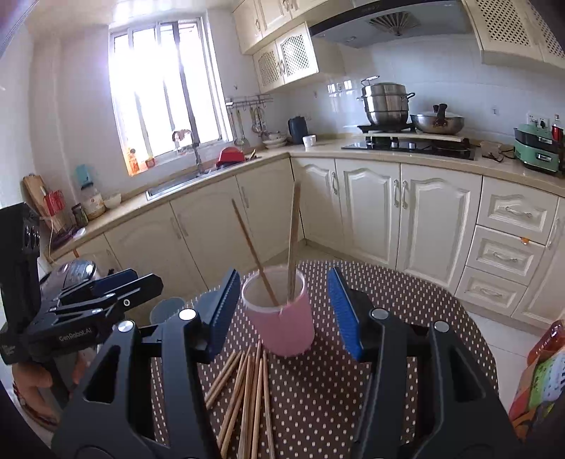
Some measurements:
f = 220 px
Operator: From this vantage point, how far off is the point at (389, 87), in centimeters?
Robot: Approximately 95cm.
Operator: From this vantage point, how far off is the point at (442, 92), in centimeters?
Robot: Approximately 93cm.
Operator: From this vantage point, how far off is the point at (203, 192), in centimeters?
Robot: Approximately 119cm.
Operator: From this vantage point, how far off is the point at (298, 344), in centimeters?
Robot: Approximately 26cm.
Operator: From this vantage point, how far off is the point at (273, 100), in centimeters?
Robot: Approximately 195cm.
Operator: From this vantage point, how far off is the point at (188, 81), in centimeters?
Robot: Approximately 153cm.
